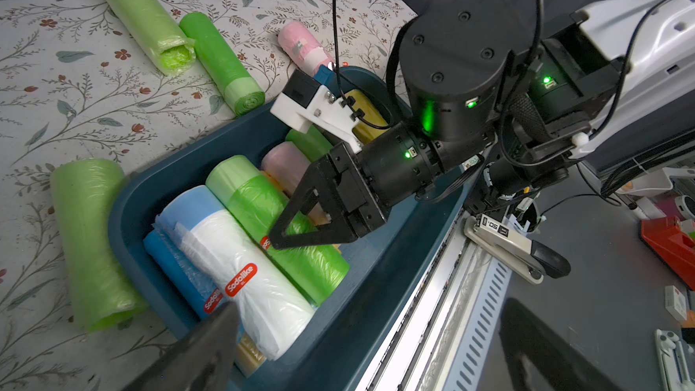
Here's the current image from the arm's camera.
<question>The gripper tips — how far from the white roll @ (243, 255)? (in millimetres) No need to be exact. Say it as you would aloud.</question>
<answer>One hundred fifty-nine millimetres.</answer>
